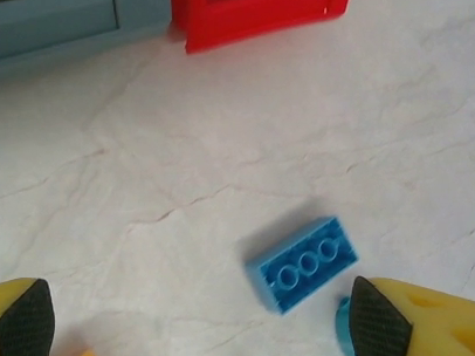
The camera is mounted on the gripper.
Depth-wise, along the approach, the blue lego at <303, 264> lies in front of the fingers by 0.15 m.
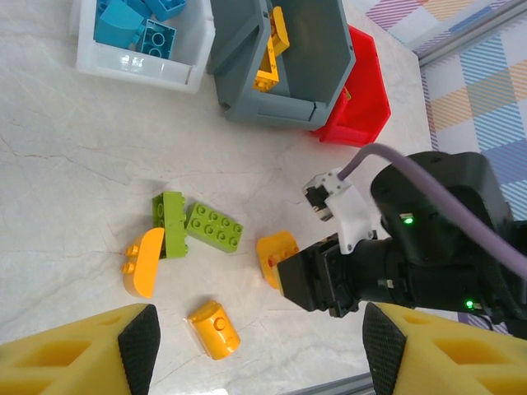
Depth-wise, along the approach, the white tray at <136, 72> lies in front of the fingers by 0.27 m.
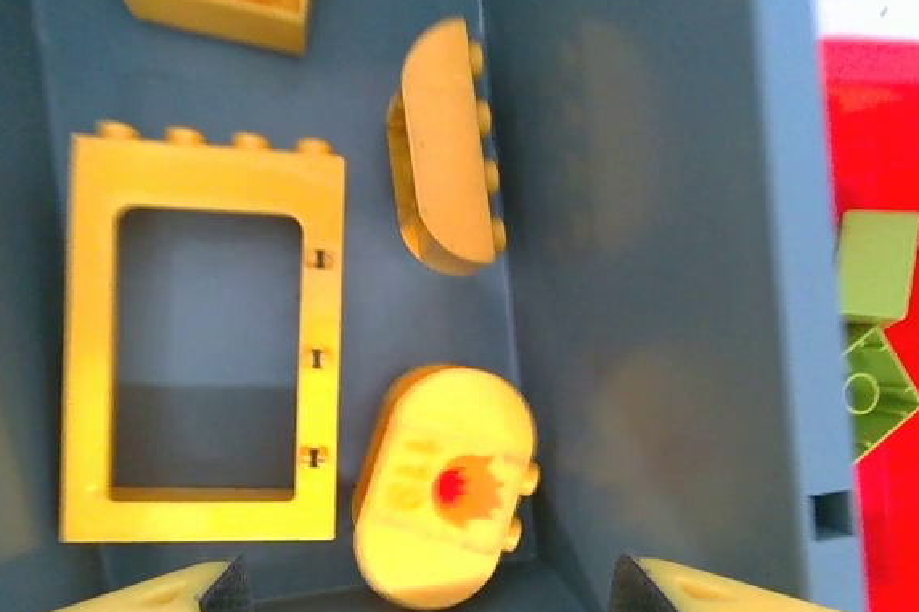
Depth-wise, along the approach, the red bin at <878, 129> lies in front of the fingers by 0.10 m.
